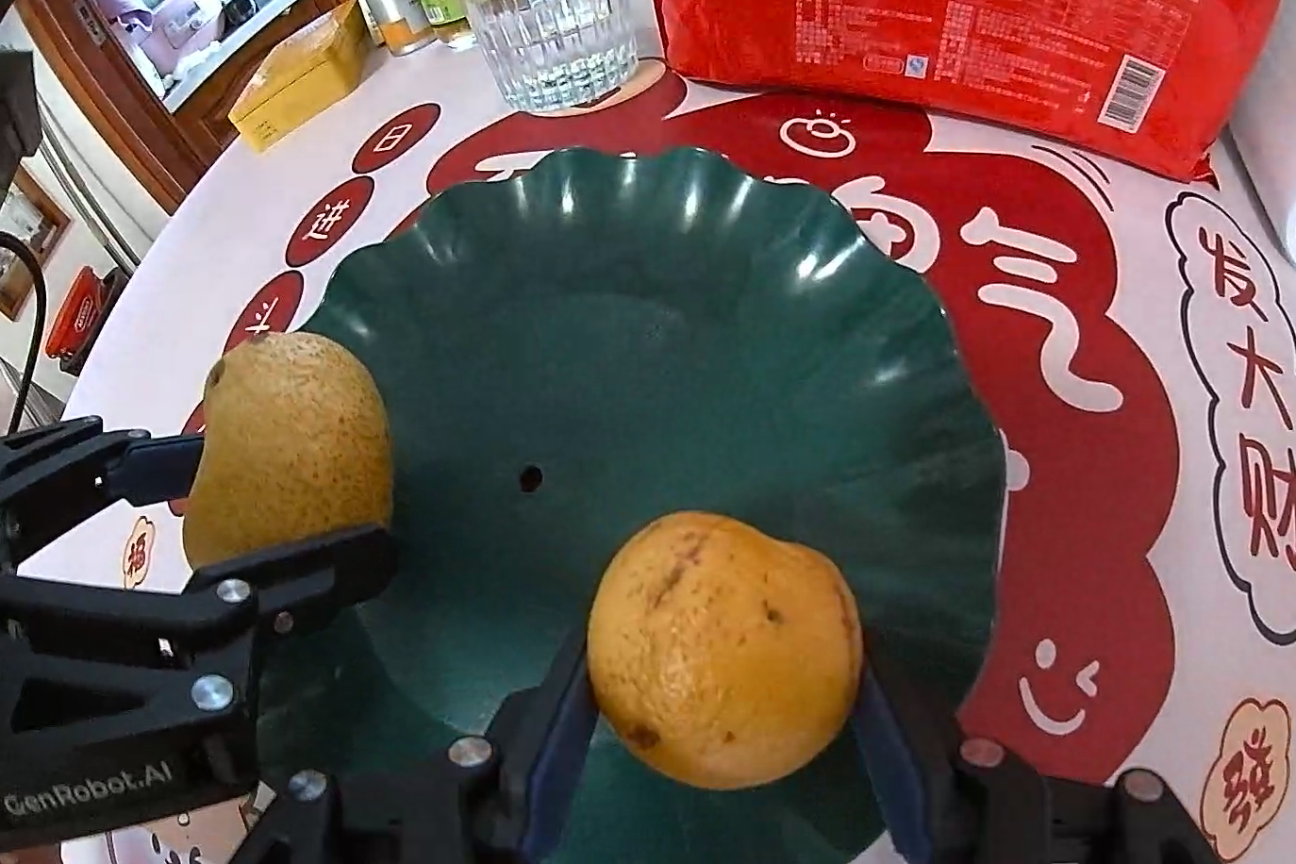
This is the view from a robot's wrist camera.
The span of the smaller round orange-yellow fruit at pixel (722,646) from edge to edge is 5cm.
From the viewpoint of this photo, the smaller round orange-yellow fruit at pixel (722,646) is 9cm away.
